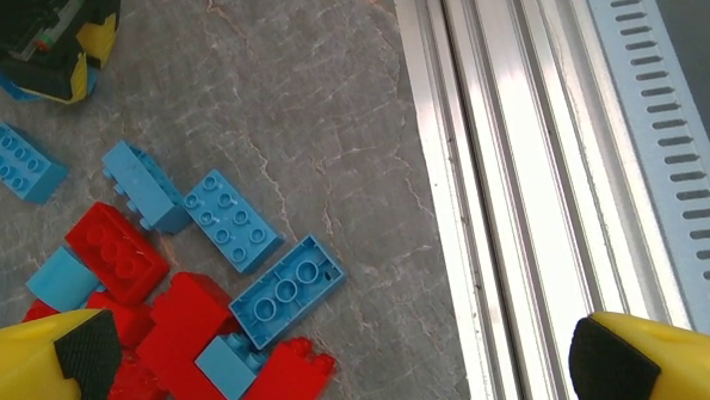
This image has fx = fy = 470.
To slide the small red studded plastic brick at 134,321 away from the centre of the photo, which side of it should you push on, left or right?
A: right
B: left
A

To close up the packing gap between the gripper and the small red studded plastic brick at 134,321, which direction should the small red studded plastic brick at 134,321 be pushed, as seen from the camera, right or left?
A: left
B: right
B

